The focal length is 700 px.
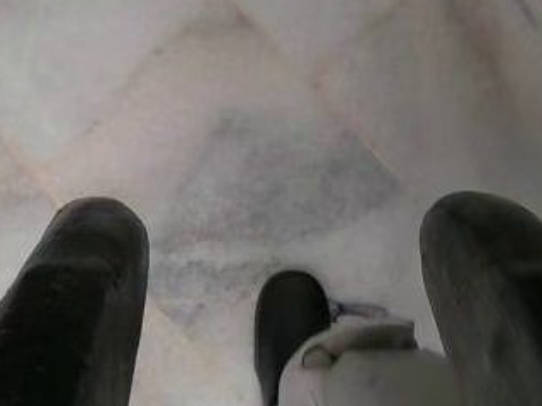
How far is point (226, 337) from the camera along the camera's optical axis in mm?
652

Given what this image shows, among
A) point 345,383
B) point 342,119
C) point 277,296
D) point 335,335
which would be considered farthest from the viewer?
point 342,119

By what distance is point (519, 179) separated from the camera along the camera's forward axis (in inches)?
26.46

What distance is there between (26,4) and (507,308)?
66.5 cm

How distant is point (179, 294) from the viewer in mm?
650

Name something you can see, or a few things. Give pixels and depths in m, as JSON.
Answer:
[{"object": "floor", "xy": [203, 101], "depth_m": 0.654}]

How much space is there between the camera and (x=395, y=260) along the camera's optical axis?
0.661m

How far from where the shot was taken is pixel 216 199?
653 mm

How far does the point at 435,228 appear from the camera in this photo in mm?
104

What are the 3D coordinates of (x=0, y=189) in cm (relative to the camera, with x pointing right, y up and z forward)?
(-25.6, 1.3, 64.3)

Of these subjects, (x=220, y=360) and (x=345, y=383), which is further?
(x=220, y=360)

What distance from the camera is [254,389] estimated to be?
2.143 ft

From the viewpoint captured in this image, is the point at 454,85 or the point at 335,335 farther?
the point at 454,85

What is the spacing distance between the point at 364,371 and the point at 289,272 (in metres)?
0.360

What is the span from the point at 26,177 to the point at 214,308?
0.711 ft

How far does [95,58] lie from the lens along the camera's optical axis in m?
0.652

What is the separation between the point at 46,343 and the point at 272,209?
59.3 centimetres

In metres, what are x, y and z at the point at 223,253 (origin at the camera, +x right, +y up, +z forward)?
(-0.045, -0.048, 0.653)
